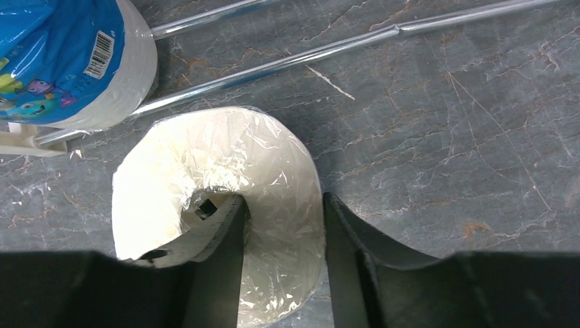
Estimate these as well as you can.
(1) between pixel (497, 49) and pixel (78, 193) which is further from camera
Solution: It's pixel (78, 193).
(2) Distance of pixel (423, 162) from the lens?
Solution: Maybe 23cm.
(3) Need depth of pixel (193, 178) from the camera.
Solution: That's 14cm.
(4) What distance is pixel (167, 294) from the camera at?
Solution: 5cm, roughly.
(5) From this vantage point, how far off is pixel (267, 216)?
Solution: Depth: 13cm.
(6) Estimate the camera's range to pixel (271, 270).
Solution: Close to 13cm.
